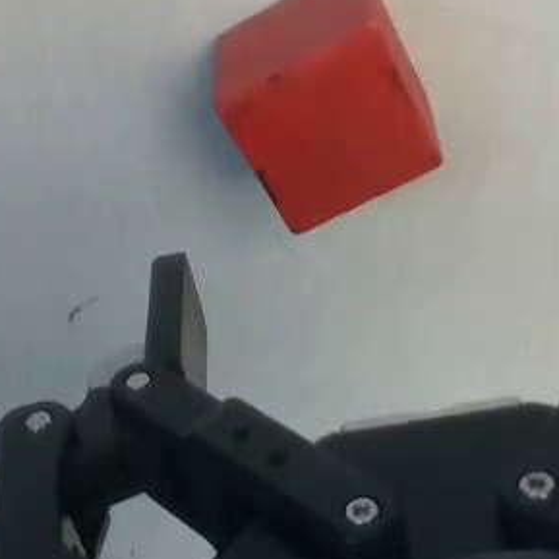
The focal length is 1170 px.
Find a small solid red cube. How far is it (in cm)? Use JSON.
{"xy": [320, 95], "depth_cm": 31.9}
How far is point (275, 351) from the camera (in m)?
0.44
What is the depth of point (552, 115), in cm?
38.1
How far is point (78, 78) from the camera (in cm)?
37.4
